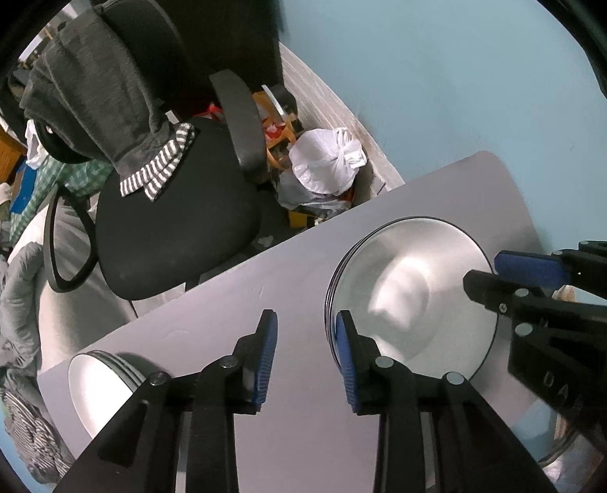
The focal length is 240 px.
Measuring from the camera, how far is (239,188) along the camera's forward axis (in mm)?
483

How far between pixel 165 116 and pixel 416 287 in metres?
0.644

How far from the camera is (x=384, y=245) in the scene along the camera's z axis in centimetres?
15.4

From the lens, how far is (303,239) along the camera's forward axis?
229mm

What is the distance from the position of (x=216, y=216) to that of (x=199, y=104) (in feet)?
2.069

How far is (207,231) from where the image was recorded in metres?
0.474

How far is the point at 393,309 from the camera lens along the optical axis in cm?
16.7

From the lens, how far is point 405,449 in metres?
0.040

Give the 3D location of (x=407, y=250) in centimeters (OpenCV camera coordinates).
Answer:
(7.3, 0.3, 15.9)

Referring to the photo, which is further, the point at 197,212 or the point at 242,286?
the point at 197,212

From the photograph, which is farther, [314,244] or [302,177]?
[302,177]

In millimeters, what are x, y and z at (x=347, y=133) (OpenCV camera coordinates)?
(116, -299, 581)

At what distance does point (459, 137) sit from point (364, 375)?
393 millimetres

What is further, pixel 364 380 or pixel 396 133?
pixel 396 133

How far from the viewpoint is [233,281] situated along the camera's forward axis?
0.734 ft

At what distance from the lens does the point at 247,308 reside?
0.718 feet

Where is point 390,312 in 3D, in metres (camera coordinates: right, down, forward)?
(0.065, 0.049, 0.167)

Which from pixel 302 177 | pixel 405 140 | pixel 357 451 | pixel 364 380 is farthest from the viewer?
pixel 302 177

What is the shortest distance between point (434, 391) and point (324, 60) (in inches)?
28.54

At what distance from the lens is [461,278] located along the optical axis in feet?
0.463

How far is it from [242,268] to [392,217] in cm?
15.7

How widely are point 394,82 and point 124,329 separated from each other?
1.923 feet

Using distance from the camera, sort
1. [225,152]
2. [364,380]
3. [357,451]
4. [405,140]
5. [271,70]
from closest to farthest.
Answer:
[364,380], [357,451], [405,140], [225,152], [271,70]
